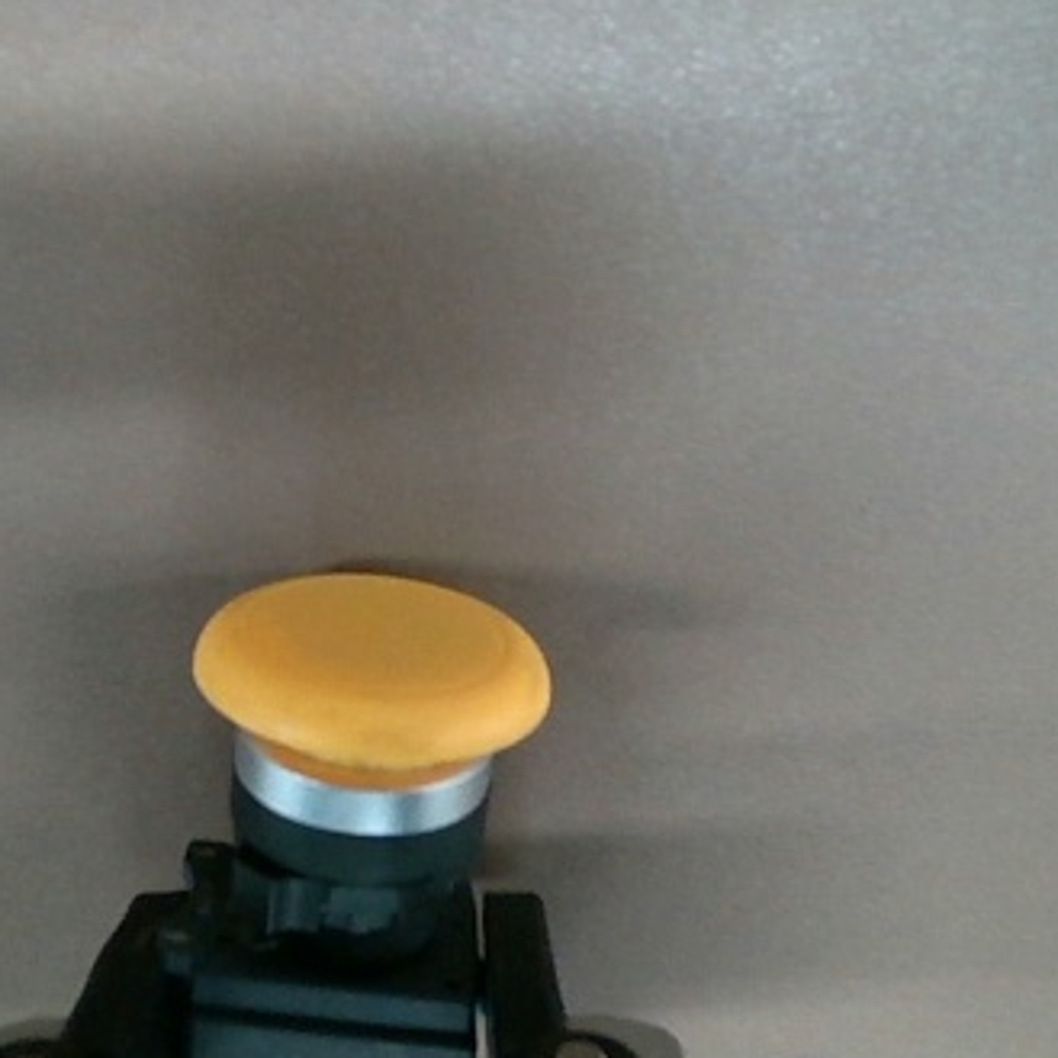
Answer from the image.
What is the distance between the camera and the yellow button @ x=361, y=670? about 13.5 centimetres
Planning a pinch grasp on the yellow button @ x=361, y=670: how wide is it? about 3.9 centimetres
